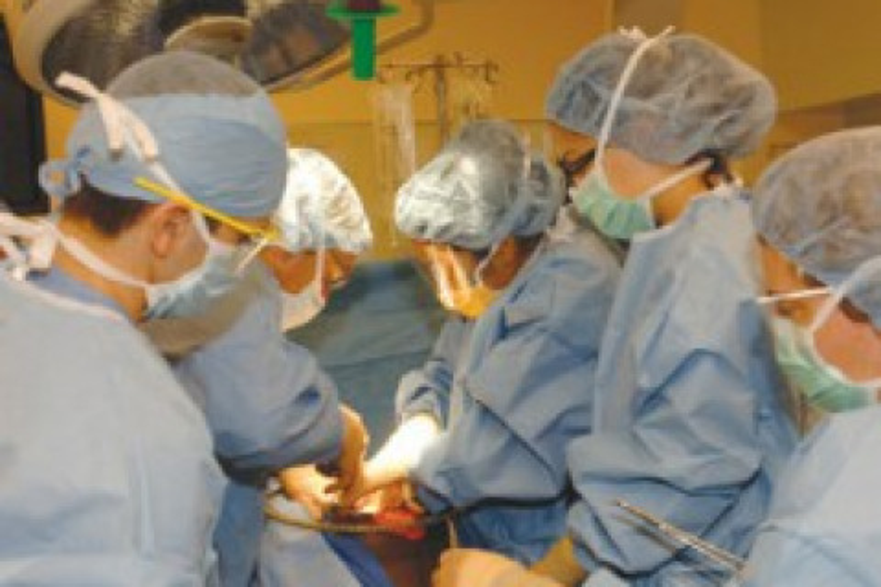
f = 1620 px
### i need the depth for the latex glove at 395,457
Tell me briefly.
Approximately 2.39 meters.

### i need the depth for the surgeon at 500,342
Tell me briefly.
Approximately 2.17 meters.

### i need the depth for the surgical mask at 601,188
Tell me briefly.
Approximately 2.00 meters.

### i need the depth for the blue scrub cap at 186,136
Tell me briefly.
Approximately 1.68 meters.

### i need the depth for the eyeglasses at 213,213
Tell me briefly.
Approximately 1.70 meters.

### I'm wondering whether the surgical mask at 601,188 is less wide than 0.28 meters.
yes

